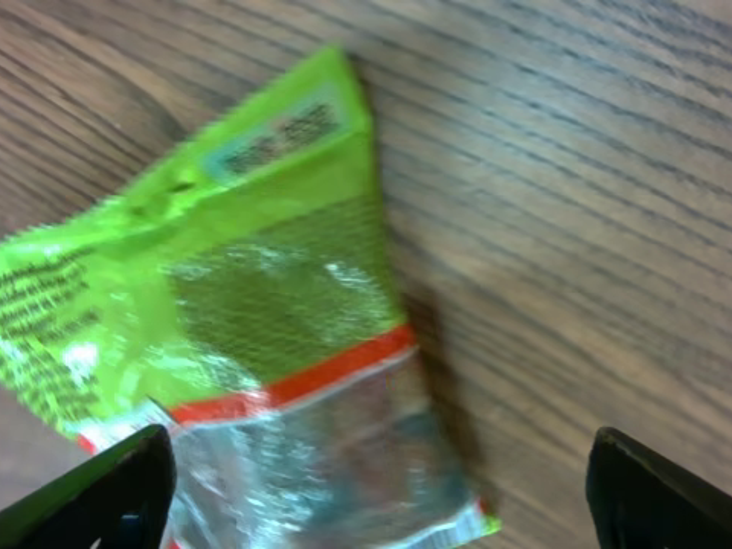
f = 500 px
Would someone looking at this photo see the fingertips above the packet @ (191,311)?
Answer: no
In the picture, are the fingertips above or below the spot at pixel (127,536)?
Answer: above
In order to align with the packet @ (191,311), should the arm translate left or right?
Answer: left
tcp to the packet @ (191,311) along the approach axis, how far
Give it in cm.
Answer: 4.5 cm
